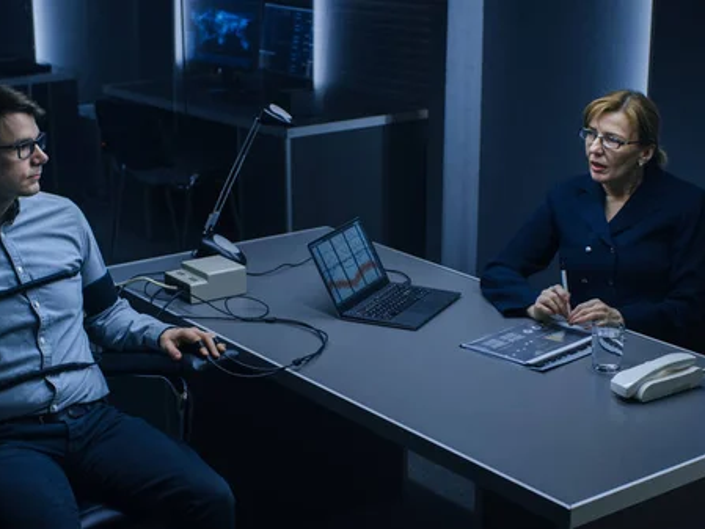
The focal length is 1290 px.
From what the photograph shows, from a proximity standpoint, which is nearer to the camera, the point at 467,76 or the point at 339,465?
the point at 339,465

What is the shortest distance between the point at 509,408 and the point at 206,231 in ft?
3.91

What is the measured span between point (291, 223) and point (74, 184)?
0.85 metres

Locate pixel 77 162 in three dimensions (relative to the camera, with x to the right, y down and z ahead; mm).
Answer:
(-1023, -380, 4812)

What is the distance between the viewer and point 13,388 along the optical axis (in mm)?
2620

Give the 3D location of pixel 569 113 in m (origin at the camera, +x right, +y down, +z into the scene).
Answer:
(0.83, -0.57, 4.94)

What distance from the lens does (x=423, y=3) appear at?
201 inches

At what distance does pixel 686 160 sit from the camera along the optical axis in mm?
4403

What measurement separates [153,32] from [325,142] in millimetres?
789

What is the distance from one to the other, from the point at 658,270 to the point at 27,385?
5.02ft

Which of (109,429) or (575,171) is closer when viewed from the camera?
(109,429)

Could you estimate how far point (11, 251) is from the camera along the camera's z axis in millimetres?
2696

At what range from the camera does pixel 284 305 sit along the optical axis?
3107 millimetres

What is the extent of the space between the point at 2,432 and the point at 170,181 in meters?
2.53

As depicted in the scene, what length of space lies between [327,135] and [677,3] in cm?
146

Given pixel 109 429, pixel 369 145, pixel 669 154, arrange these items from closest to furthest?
pixel 109 429 < pixel 669 154 < pixel 369 145

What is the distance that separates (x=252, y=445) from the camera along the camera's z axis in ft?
11.2

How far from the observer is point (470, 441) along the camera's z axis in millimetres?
2308

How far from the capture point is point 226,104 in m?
5.19

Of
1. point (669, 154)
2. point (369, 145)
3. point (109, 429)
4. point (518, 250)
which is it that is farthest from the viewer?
point (369, 145)

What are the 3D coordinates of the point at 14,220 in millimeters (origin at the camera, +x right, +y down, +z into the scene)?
(-714, -93, 2735)

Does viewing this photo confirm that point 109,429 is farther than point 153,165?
No

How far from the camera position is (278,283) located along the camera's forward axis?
3288 mm
